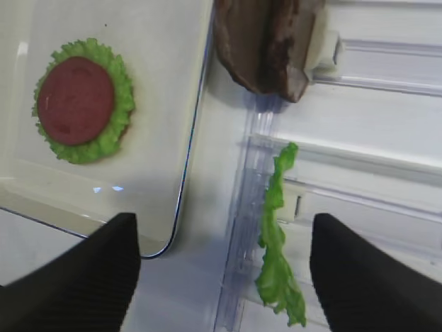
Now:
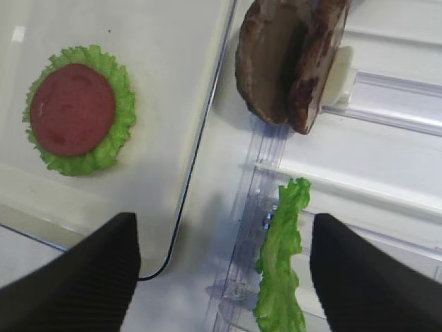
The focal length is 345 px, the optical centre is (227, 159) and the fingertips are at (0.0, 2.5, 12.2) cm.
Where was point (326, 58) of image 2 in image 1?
[300, 17]
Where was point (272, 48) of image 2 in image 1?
[249, 16]
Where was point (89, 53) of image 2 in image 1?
[87, 46]
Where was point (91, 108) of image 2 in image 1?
[92, 97]
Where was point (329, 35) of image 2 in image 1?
out of view
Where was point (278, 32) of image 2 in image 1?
[254, 0]
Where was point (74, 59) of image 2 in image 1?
[73, 53]
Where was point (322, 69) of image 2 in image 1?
[297, 29]
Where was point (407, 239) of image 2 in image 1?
[412, 205]
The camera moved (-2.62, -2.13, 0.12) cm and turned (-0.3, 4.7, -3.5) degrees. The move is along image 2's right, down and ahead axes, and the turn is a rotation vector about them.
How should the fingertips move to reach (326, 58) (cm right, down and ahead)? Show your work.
Match in image 1: (300, 17)
Lens distortion: small
Without the rotation = (300, 17) rotated by (0.3, -4.7, 3.5) degrees = (279, 21)
Shift in x = 279 - 326 = -47 px
Pixels from centre = 279 - 227 = 52 px
Depth = (focal length * move right - pixels from centre * move ahead) / shift = (345 * (-2.62) - 52 * 0.12) / (-47) = (-903.9 - 6.24) / (-47) = -910.14 / (-47) = 19.4 cm
Right of the camera = (x - centre x) * depth / focal length = (326 - 227) * 19.4 / 345 = 5.6 cm
Down from the camera = (y - centre y) * depth / focal length = (58 - 159) * 19.4 / 345 = -5.7 cm
From the fingertips = (right, down, depth) - fingertips = (5.6, -5.7, 19.4) - (0.0, 2.5, 12.2) = (5.6, -8.2, 7.2) cm
Between the fingers? no
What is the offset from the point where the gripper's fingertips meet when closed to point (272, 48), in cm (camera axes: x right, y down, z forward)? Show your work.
Match in image 1: (249, 16)
Lens distortion: small
Without the rotation = (249, 16) rotated by (0.3, -4.7, 3.5) degrees = (229, 15)
Shift in x = 229 - 272 = -43 px
Pixels from centre = 229 - 227 = 2 px
Depth = (focal length * move right - pixels from centre * move ahead) / shift = (345 * (-2.62) - 2 * 0.12) / (-43) = (-903.9 - 0.24) / (-43) = -904.14 / (-43) = 21.0 cm
Right of the camera = (x - centre x) * depth / focal length = (272 - 227) * 21.0 / 345 = 2.7 cm
Down from the camera = (y - centre y) * depth / focal length = (48 - 159) * 21.0 / 345 = -6.8 cm
From the fingertips = (right, down, depth) - fingertips = (2.7, -6.8, 21.0) - (0.0, 2.5, 12.2) = (2.7, -9.3, 8.8) cm
Between the fingers? no
